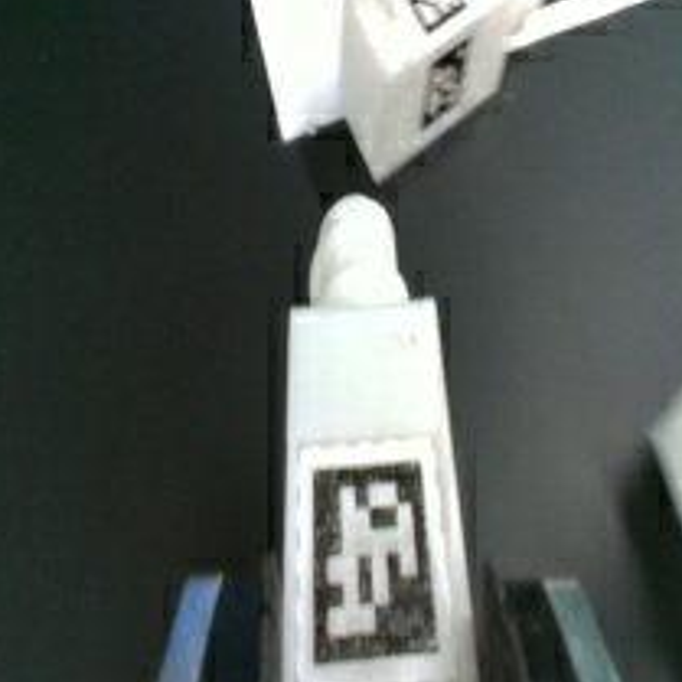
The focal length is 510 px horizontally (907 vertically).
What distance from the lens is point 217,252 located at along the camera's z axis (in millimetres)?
194

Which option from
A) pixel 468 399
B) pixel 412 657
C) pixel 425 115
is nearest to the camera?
pixel 412 657

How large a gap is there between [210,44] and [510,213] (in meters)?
0.134

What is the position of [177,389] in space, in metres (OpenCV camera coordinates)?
(-0.055, 0.009, 0.176)

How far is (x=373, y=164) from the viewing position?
0.666 feet

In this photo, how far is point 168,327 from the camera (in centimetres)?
18.3

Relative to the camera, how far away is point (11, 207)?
0.644 feet

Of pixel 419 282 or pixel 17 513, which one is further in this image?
pixel 419 282

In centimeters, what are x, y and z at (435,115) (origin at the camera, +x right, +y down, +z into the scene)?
(3.8, -5.1, 20.7)

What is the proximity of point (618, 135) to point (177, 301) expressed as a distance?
0.186m

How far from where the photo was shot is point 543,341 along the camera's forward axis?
188mm

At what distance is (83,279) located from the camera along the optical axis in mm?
188

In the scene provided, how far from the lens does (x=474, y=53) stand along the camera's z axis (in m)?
0.204

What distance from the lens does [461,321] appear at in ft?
0.621

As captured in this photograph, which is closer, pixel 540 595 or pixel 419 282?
pixel 540 595

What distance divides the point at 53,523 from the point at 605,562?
174 millimetres

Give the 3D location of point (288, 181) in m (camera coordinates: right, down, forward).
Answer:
(-0.021, -0.036, 0.206)

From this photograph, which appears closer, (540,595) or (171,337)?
(540,595)

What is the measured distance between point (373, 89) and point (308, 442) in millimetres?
118

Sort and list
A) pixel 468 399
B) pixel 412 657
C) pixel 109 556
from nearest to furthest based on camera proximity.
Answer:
pixel 412 657, pixel 109 556, pixel 468 399

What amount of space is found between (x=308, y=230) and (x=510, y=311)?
0.078 metres

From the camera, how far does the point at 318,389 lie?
95mm

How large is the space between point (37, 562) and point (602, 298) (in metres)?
0.200
